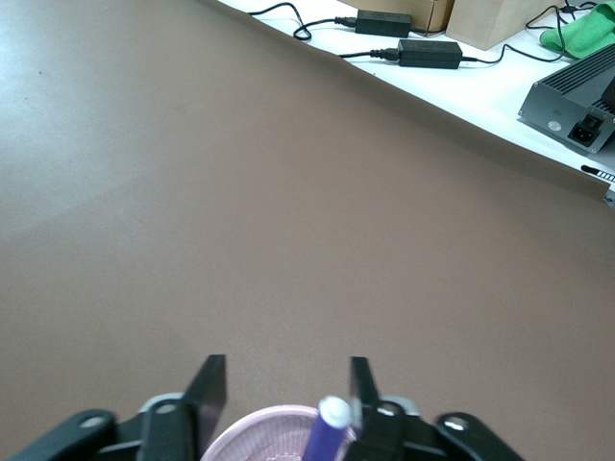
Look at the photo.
- farther of point (565, 204) and the dark purple pen located at (329, 430): point (565, 204)
- farthest of the holder located at (264, 434) and point (350, 173): point (350, 173)
- sensor-to-point (563, 109) distance (centimetres): 49.2
- range to point (168, 406) (centimetres): 11.4
- depth at point (591, 367) (centimetres): 29.6
